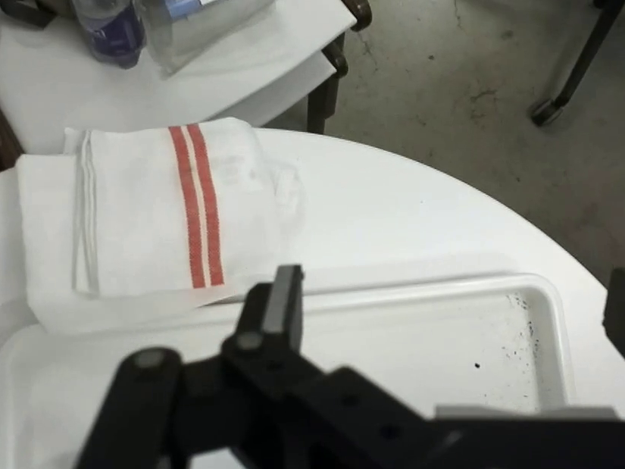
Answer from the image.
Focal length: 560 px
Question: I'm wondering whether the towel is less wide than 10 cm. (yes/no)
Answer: No.

